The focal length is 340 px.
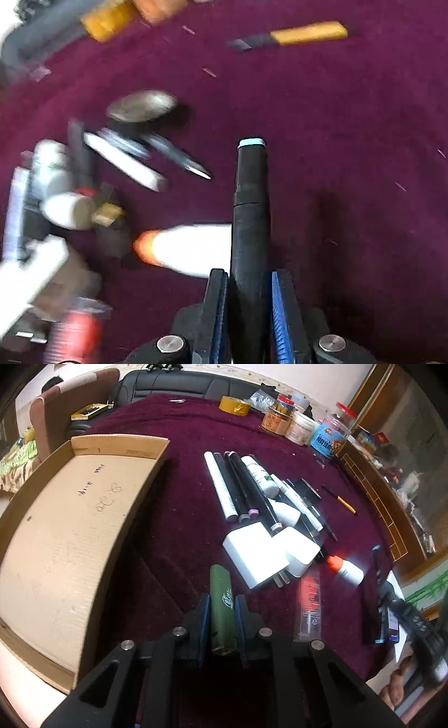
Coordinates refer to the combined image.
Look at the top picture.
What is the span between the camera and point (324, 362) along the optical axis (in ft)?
0.23

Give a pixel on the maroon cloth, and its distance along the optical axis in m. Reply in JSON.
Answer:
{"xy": [388, 116], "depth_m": 0.197}

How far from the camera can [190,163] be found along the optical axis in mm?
234

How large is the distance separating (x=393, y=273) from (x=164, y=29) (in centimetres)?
45.8

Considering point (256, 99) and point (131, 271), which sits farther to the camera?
point (256, 99)

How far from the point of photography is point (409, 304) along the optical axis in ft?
0.41

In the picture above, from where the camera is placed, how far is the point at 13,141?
1.532 feet

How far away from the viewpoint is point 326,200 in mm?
180

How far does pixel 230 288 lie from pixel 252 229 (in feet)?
0.08

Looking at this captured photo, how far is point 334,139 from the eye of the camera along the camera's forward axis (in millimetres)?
204

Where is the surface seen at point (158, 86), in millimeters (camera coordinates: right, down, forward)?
(-70, -102, 346)

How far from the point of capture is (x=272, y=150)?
22.1 centimetres

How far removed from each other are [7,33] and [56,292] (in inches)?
73.86

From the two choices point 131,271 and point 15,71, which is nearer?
point 131,271

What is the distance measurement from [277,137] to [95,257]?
153 millimetres

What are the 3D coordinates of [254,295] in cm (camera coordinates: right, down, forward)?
(1.0, 3.9, 11.3)

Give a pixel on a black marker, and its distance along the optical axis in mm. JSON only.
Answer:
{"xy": [248, 259], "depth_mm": 121}

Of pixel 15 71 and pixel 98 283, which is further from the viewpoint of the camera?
pixel 15 71

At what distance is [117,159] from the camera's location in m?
0.28
